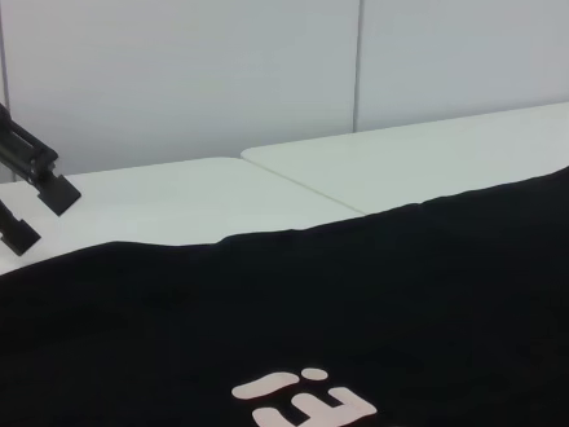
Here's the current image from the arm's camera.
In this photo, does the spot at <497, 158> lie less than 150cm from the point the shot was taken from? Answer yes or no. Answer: Yes.
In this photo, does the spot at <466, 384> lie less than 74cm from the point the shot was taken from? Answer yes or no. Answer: Yes.
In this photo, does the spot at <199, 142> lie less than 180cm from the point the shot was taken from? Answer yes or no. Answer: Yes.
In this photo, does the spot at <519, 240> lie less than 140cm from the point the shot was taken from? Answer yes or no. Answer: Yes.
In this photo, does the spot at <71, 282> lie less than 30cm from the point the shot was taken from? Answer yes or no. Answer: No.
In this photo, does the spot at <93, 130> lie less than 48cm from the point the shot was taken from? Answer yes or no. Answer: No.
